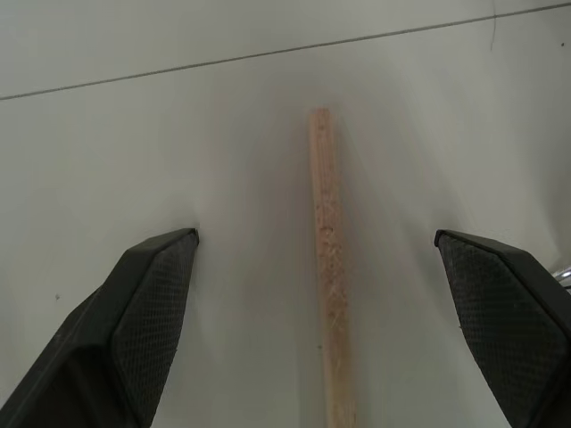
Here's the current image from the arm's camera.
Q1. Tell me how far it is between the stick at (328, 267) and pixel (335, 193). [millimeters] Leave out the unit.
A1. 22

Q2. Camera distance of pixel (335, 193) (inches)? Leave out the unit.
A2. 4.1

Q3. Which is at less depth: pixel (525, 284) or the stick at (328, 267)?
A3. pixel (525, 284)

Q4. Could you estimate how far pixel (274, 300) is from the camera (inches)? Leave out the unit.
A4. 3.9

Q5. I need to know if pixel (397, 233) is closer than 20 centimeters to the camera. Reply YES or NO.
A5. YES.

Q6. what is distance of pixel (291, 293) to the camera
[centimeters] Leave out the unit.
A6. 9.9

